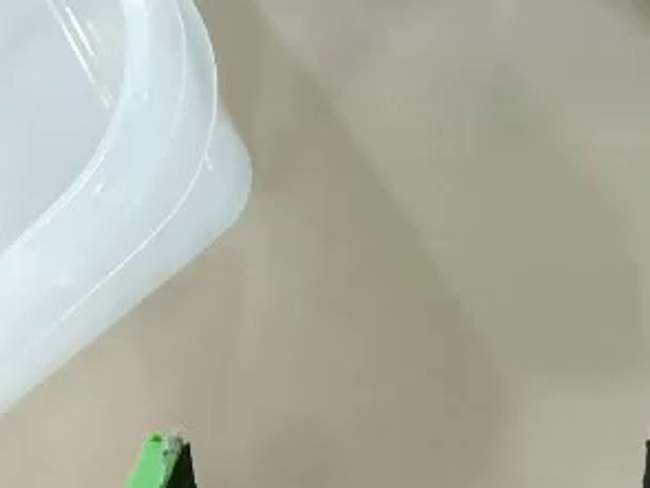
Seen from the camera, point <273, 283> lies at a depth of 25.5 cm.
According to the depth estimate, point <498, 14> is 24.8 cm from the camera.
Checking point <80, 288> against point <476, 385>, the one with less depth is point <80, 288>.
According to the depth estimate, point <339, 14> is 26.0 cm from the camera.
